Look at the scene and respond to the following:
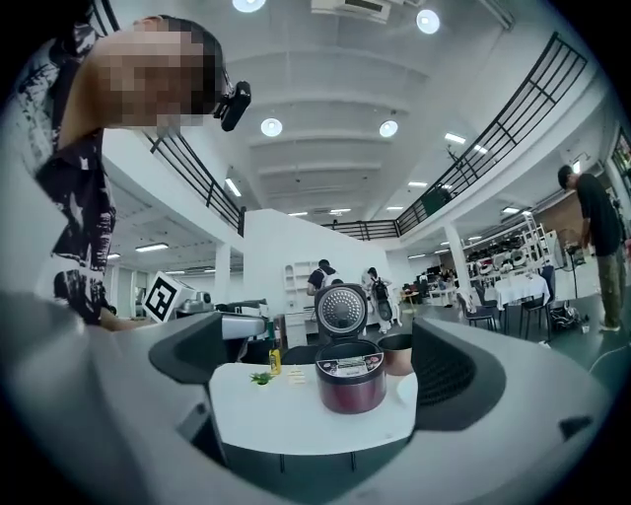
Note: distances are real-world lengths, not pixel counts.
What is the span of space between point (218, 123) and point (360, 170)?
570.2 cm

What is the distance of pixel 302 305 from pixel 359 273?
167.0cm

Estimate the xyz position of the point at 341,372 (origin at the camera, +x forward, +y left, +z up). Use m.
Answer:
(0.361, -0.081, -0.371)

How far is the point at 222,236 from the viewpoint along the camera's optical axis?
2914mm

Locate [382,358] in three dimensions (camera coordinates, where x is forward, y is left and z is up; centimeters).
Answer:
(38.4, -21.6, -35.3)

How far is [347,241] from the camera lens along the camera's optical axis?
4.039 meters

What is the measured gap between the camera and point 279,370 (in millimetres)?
686

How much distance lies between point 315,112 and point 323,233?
3.949m

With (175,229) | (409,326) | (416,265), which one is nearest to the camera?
(175,229)

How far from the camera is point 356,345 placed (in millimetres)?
611

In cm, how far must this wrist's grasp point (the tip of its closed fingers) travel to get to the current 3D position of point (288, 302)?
347.9

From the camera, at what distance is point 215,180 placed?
282.6cm

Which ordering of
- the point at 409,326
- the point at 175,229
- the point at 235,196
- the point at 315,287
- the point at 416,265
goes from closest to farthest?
the point at 315,287 < the point at 175,229 < the point at 409,326 < the point at 235,196 < the point at 416,265

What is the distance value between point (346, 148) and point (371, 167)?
60.85 inches

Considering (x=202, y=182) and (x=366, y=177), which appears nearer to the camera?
(x=202, y=182)

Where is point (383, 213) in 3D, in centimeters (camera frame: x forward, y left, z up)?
(842.3, -417.0, 206.3)

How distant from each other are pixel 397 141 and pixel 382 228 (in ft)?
11.981

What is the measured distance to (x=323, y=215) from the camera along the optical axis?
29.017ft

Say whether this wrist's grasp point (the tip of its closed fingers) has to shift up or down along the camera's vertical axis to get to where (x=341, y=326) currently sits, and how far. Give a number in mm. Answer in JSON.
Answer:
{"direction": "down", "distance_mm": 351}

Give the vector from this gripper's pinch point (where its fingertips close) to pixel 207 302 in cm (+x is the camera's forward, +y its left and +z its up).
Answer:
(12.6, 19.1, -4.9)

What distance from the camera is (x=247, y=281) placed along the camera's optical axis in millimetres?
3678

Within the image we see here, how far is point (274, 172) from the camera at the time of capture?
5798mm

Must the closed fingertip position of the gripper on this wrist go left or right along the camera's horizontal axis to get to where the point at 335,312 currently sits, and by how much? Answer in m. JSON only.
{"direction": "right", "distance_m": 0.116}

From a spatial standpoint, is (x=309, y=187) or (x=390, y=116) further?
(x=309, y=187)

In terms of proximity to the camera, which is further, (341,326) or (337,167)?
(337,167)

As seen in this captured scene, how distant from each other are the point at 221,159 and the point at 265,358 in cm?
448.4

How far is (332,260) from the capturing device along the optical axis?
384.2 centimetres
